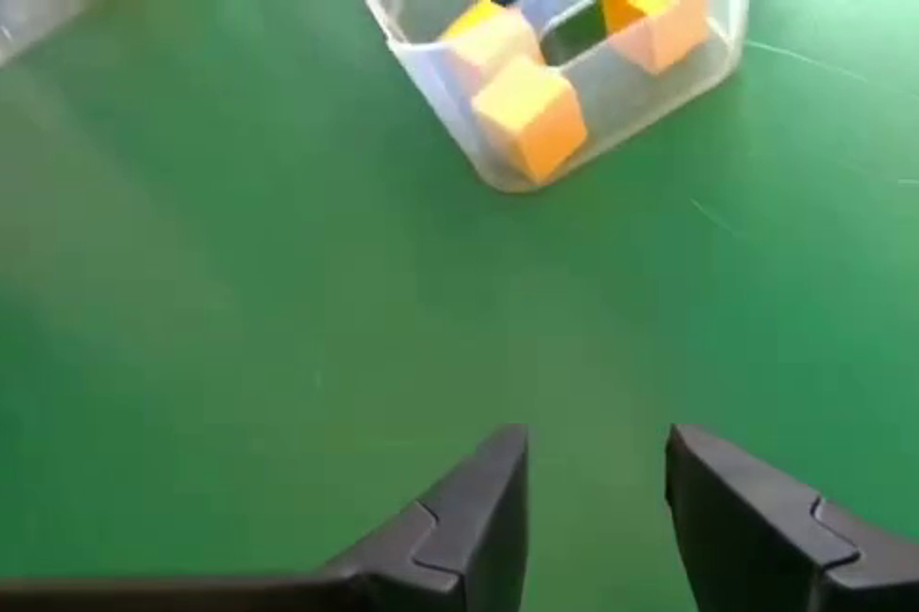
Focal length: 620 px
| fingertip-to-yellow block at (525, 106) distance | 14.3 centimetres. |
